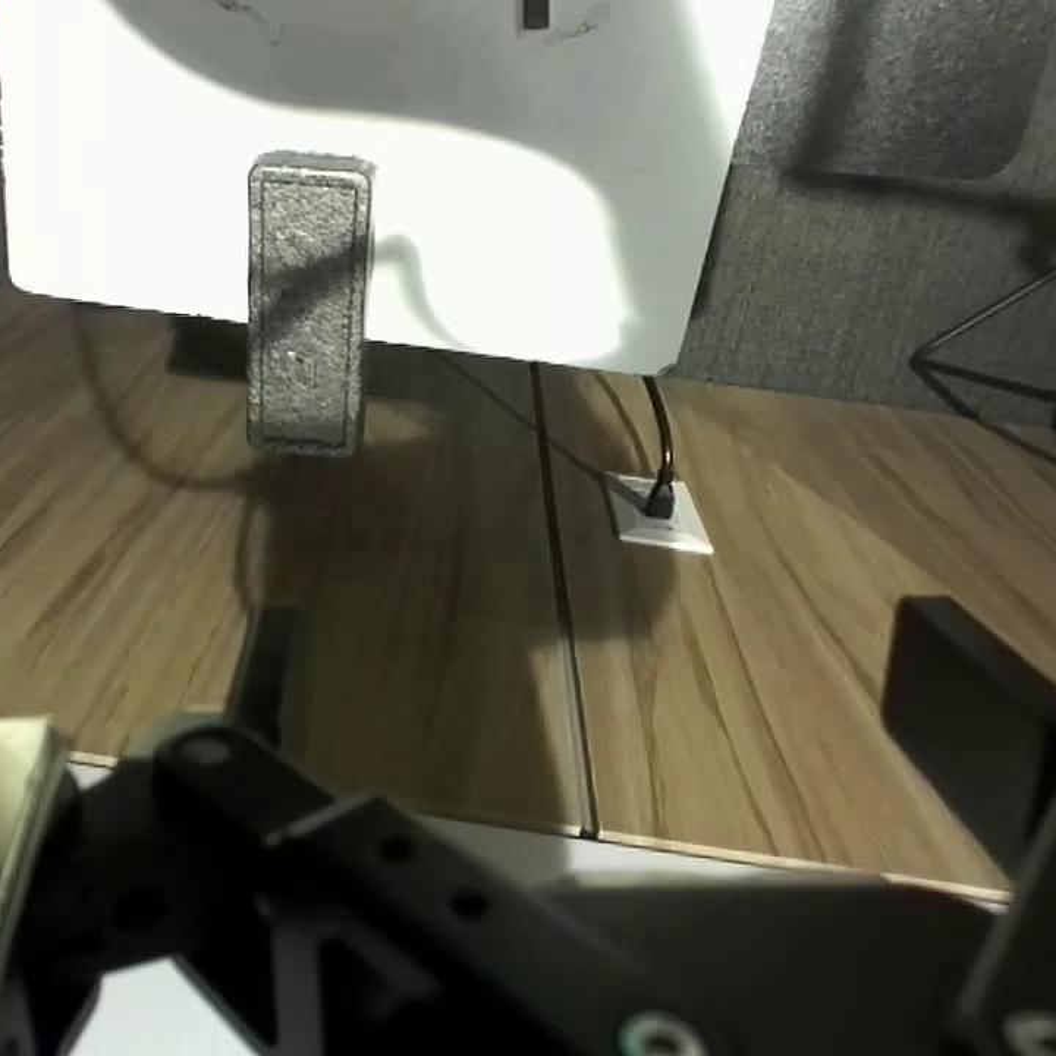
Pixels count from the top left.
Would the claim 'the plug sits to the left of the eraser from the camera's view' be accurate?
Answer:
no
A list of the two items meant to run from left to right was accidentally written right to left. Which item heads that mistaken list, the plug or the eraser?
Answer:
the plug
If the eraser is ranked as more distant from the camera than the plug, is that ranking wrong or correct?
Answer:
wrong
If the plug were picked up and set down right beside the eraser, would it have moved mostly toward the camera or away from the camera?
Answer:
toward the camera
